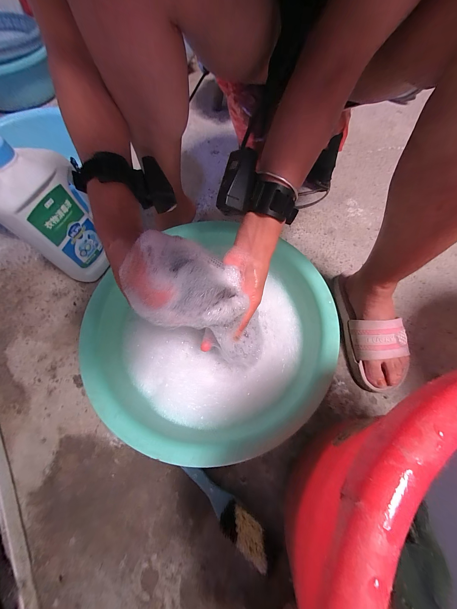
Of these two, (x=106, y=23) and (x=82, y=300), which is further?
(x=82, y=300)

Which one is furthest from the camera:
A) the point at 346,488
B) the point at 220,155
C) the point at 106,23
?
the point at 220,155

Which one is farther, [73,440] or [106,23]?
[73,440]

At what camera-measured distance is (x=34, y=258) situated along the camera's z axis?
547 millimetres

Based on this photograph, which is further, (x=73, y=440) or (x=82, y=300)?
(x=82, y=300)

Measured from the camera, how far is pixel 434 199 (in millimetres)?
214

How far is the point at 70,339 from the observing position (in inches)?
18.04

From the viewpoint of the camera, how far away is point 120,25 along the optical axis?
0.17 metres

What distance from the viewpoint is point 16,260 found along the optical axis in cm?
54.4

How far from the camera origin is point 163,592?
294 millimetres

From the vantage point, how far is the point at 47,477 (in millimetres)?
353

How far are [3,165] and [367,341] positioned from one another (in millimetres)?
627

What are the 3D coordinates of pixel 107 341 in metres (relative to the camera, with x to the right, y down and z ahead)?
(-0.189, 0.058, 0.338)

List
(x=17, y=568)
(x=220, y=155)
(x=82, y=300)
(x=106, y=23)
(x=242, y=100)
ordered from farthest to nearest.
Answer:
1. (x=220, y=155)
2. (x=82, y=300)
3. (x=242, y=100)
4. (x=17, y=568)
5. (x=106, y=23)

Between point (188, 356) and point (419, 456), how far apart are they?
306mm

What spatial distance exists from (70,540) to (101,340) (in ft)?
0.97

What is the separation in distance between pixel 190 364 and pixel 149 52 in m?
0.36

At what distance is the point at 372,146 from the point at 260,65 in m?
0.56

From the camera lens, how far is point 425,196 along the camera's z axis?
0.716ft

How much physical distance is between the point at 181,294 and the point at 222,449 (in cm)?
18.8

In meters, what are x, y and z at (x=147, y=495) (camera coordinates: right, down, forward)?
(-0.128, 0.302, 0.342)

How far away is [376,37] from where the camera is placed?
18.2cm

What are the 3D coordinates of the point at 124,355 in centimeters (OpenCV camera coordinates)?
(-17.0, 8.3, 35.5)
